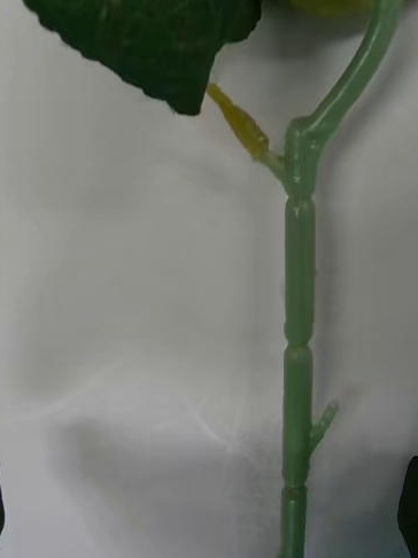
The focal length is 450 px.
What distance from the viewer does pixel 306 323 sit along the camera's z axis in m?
0.099

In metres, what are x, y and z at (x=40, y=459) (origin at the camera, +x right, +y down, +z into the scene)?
(-0.048, 0.051, 0.131)

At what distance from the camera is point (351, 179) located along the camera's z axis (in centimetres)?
9.1

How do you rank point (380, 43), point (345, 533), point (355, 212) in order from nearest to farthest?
point (380, 43)
point (355, 212)
point (345, 533)

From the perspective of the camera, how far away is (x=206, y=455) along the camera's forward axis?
0.120 m

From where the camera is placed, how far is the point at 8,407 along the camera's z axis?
0.415 ft

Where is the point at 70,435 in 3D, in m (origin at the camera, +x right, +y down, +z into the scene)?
(-0.038, 0.043, 0.126)

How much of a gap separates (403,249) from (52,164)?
0.260 ft

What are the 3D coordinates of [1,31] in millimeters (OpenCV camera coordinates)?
(-45, -54, 93)

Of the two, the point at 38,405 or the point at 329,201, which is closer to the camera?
the point at 329,201

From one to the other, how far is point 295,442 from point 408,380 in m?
0.030

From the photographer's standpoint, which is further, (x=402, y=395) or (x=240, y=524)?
(x=240, y=524)

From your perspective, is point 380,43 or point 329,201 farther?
point 329,201

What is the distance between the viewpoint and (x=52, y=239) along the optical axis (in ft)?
0.352

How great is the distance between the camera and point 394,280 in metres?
0.096

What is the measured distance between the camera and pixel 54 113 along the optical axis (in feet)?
0.318

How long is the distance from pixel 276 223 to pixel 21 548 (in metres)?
0.129

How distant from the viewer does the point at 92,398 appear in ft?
0.395

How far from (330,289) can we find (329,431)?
0.036 m

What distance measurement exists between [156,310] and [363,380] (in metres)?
0.051

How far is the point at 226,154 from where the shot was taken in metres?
0.094

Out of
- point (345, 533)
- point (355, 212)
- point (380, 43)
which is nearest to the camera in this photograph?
point (380, 43)

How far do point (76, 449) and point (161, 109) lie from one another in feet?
0.307
